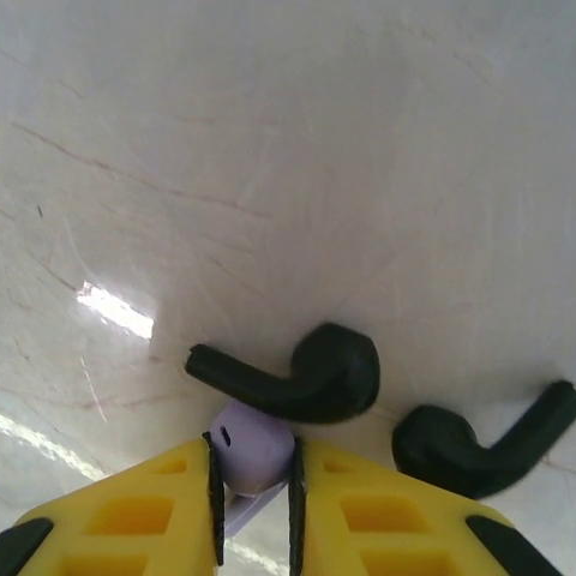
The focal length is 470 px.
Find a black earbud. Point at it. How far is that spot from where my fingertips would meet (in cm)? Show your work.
Where the fingertips would meet: pixel (256, 467), depth ≈ 9.3 cm
Black earbud: pixel (333, 387), depth ≈ 7.5 cm
Ahead = object depth − fingertip depth = 7.5 − 9.3 = -1.8 cm
Right of the fingertips ≈ 1.2 cm
Down from the fingertips ≈ -2.0 cm
Straight-line distance = √(ahead² + right² + down²) = √((-1.8)² + 1.2² + (-2.0)²) = 2.9 cm
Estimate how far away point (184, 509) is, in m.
0.065
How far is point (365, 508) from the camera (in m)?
0.069
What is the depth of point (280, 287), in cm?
8.1
